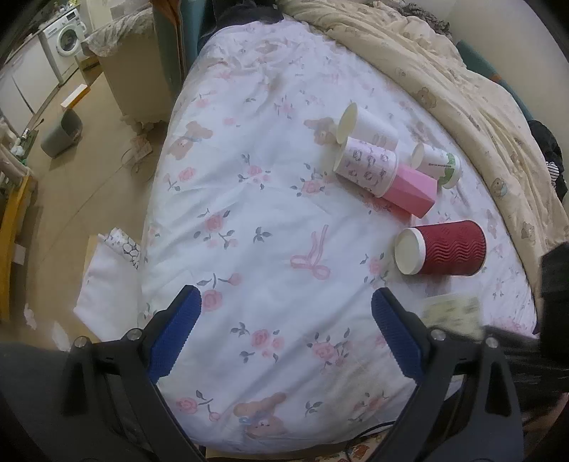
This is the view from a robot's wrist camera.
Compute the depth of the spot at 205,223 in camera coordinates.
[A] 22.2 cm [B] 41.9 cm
[A]

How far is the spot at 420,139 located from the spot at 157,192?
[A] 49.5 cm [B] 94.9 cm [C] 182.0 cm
[A]

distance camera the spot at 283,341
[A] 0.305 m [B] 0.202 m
[B]

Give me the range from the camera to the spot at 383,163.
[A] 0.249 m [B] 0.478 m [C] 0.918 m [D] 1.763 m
[A]

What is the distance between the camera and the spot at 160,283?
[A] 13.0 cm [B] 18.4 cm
[B]

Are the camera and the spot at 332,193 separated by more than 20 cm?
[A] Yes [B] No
[A]

